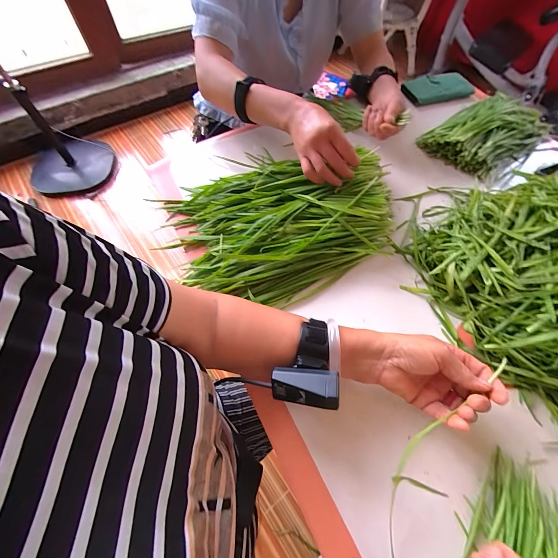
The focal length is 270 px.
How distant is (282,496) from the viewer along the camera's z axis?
0.850 meters

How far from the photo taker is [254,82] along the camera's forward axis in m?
0.431

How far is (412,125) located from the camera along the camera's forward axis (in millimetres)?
610

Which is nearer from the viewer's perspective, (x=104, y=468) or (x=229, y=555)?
(x=104, y=468)

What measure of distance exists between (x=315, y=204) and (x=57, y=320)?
1.111 ft

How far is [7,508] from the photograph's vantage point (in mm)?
129

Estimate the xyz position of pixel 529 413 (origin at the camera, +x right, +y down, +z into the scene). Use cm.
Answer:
(30.5, 16.4, 32.6)

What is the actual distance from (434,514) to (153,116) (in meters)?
2.066

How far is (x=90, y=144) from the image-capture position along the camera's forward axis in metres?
1.457

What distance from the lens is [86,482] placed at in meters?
0.155

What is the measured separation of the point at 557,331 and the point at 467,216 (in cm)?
18.9

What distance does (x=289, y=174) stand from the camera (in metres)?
0.439

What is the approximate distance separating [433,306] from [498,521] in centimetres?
23.7

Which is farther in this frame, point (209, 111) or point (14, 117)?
point (14, 117)

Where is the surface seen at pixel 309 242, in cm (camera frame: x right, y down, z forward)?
(4.3, -5.2, 38.3)

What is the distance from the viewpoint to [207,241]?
1.373 feet

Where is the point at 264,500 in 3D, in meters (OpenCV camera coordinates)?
(-0.046, 0.702, 0.850)

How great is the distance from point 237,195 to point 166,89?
5.550 ft

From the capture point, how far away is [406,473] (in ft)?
0.969

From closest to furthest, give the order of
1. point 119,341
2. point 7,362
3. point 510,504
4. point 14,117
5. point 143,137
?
point 7,362 < point 119,341 < point 510,504 < point 14,117 < point 143,137

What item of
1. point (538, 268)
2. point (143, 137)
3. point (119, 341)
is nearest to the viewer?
point (119, 341)

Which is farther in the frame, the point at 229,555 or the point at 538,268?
the point at 538,268

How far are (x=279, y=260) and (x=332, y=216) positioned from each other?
103 millimetres
